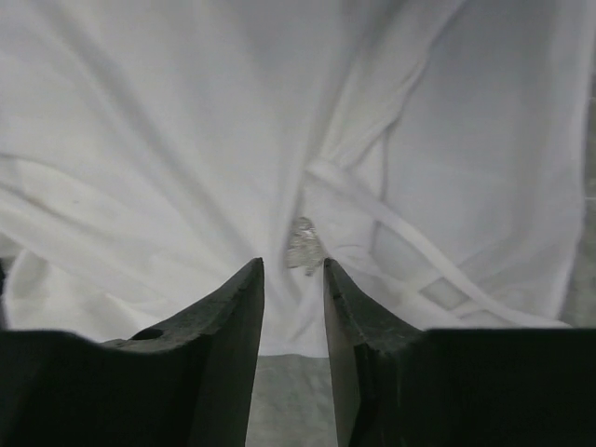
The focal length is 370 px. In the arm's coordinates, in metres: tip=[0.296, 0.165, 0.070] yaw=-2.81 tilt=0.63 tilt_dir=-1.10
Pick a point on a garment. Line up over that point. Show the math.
Garment: at (172, 130)
Where the gripper would land: (306, 228)
Offset right in the image ≈ -0.073 m
Offset up in the image ≈ 0.054 m
Image right, in the arm's axes = (cos(yaw), sin(yaw)) = (cos(-2.81), sin(-2.81)) = (-0.946, -0.326)
Image up, in the arm's axes = (-sin(yaw), cos(yaw)) = (0.326, -0.946)
Move = offset right × image right + offset up × image up = -0.073 × (-0.946, -0.326) + 0.054 × (0.326, -0.946) = (0.087, -0.027) m
Target = tip + move = (0.296, 0.165) + (0.087, -0.027) = (0.383, 0.138) m
Distance to move = √(0.087² + (-0.027)²) = 0.091 m
Lined up already (within 0.02 m)? 0.091 ≥ 0.02, so no
